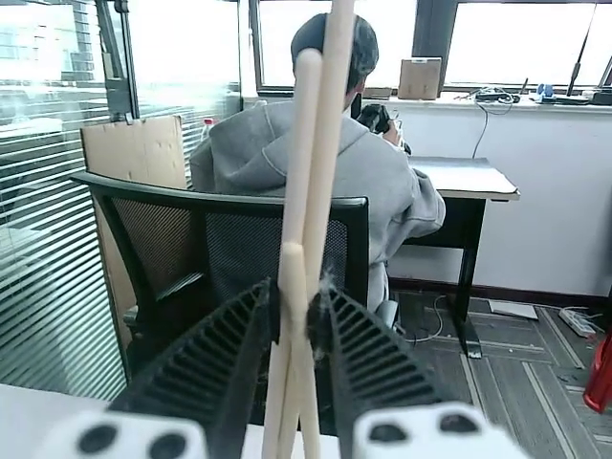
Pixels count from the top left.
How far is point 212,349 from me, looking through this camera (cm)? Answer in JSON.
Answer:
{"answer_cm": 9.9}
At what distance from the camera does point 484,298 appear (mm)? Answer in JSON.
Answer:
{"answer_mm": 2167}
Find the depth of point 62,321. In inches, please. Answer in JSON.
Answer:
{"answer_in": 37.3}
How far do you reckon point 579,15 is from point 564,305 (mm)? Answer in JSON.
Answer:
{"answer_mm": 1302}
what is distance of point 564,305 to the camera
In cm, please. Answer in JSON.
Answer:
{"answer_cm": 208.6}
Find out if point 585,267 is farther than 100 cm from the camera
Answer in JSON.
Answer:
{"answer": true}
